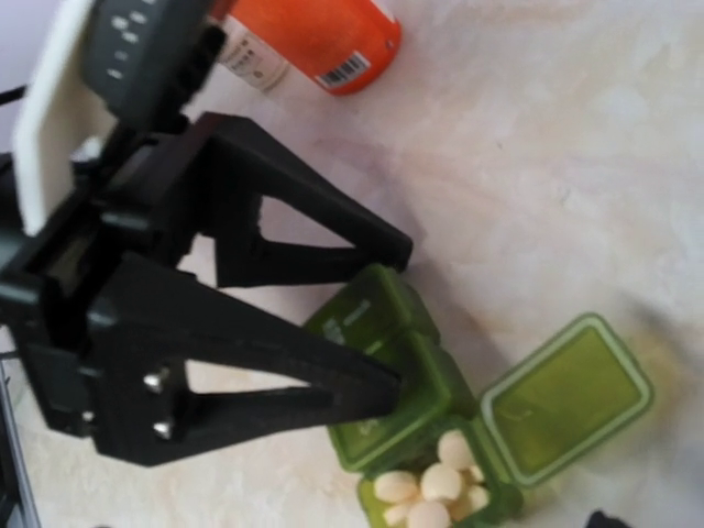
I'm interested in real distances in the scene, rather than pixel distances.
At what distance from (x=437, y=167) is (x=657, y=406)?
0.121 metres

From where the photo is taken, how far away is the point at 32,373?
0.449ft

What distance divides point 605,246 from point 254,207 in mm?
116

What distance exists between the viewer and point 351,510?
0.177 metres

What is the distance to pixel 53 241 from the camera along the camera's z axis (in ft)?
0.438

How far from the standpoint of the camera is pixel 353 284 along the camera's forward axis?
0.183 meters

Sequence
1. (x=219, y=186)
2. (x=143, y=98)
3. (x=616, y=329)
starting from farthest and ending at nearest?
(x=219, y=186)
(x=616, y=329)
(x=143, y=98)

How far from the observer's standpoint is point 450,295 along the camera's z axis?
0.186 m

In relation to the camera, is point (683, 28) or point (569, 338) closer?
point (569, 338)

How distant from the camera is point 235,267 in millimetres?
207

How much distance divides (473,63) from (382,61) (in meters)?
0.052

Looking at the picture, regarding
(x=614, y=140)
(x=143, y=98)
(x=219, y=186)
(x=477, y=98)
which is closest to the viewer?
(x=143, y=98)

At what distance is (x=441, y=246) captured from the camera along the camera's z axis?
7.77 inches

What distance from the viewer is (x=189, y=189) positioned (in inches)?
6.72

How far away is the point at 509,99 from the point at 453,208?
0.048m

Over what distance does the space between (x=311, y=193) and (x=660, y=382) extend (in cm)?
11.8

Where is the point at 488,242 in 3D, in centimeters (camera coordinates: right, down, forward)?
(4.7, -0.7, 18.4)

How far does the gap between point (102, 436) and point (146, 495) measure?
0.132m

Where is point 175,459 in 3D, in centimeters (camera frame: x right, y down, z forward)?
(-5.0, 5.7, 15.4)

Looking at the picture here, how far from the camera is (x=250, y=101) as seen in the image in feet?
1.147

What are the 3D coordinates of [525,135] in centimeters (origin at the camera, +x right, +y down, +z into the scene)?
(6.3, -4.6, 19.1)

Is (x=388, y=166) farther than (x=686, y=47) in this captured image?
Yes

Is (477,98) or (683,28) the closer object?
(683,28)
